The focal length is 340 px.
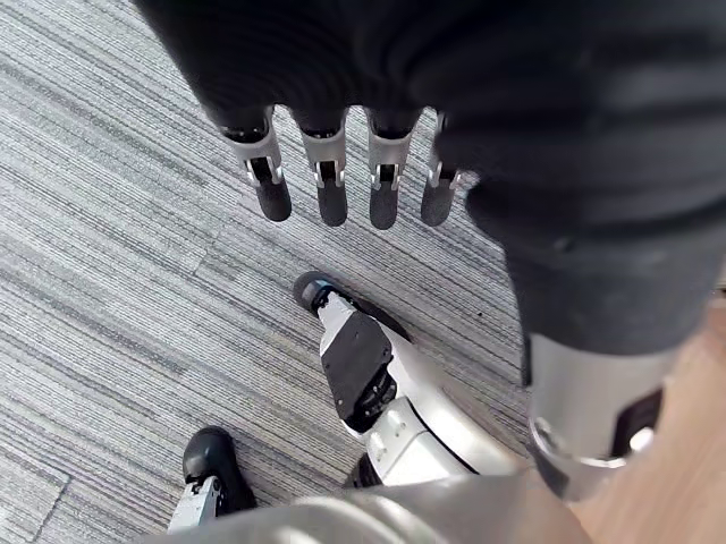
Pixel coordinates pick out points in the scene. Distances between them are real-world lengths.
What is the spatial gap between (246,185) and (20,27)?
37.4cm

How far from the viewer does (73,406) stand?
460 mm

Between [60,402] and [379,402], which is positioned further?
[60,402]

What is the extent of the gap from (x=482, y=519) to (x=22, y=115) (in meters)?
0.68

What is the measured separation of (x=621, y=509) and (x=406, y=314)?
0.39 metres

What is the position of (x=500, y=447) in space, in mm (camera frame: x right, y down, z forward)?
(58, 76, 158)

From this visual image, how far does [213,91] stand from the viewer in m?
0.07

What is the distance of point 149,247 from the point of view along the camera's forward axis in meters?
0.47

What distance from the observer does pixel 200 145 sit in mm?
481

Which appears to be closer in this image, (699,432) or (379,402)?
(379,402)

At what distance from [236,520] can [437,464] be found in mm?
85

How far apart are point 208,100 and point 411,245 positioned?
0.45 meters

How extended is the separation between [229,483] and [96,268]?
33.7 cm

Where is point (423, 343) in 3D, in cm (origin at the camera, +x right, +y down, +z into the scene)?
(7.5, 9.2, 51.0)

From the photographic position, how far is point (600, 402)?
0.06 meters

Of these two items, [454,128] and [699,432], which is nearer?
[454,128]

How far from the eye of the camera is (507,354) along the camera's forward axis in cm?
52.2

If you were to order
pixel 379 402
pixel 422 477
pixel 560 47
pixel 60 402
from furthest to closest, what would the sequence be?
pixel 60 402, pixel 379 402, pixel 422 477, pixel 560 47

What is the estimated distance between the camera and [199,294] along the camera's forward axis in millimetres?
480

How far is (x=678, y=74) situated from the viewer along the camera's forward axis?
0.110ft

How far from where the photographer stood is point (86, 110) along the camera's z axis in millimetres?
464

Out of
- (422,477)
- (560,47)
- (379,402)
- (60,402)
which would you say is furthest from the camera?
(60,402)

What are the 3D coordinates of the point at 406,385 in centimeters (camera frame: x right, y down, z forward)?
(1.9, 6.0, 19.9)
